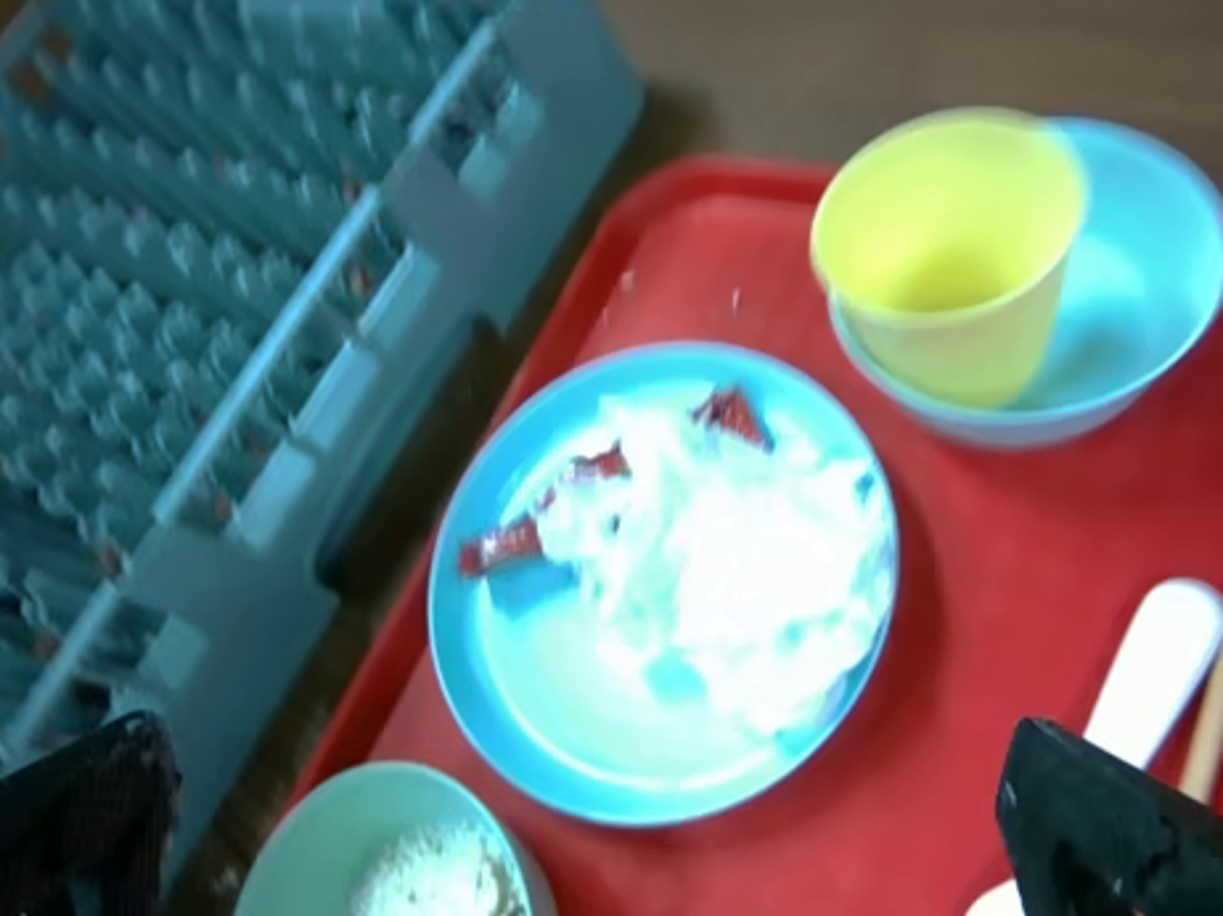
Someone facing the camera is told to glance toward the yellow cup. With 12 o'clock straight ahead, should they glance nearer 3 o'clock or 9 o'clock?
9 o'clock
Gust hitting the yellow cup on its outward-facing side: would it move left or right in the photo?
left
